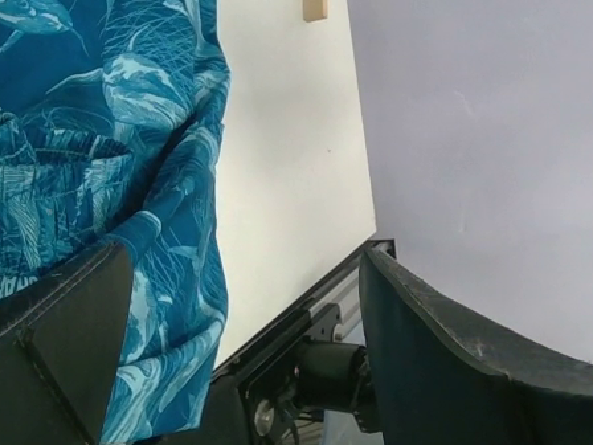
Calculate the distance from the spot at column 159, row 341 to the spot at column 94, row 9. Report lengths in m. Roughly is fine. 0.18 metres.
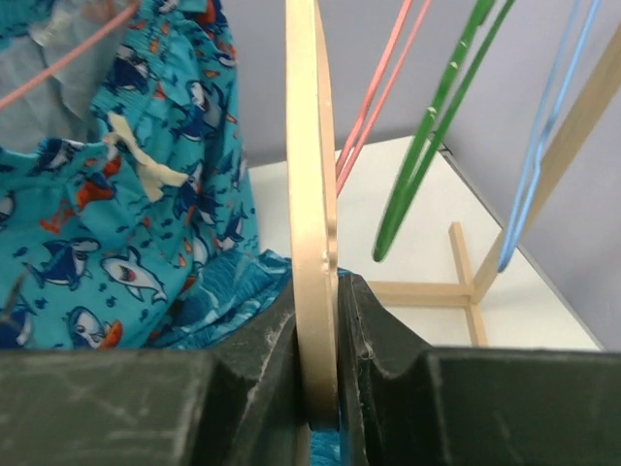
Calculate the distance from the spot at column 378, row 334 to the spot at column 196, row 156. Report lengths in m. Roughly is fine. 0.48 metres.
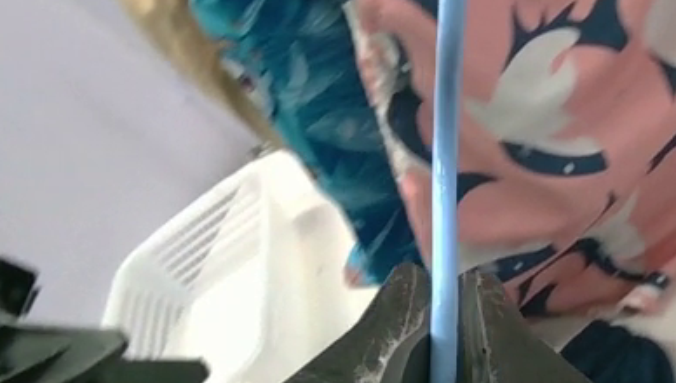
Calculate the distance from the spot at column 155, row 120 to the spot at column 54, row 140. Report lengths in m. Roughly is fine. 0.16 metres.
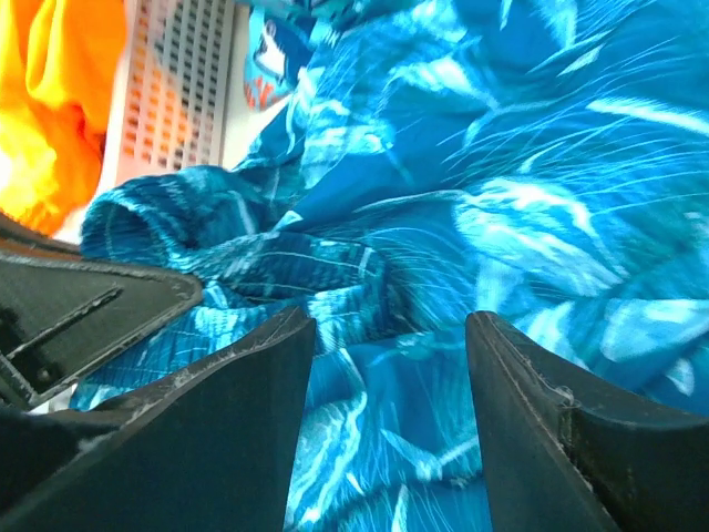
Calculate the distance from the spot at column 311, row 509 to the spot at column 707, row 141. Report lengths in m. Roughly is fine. 0.22 metres.
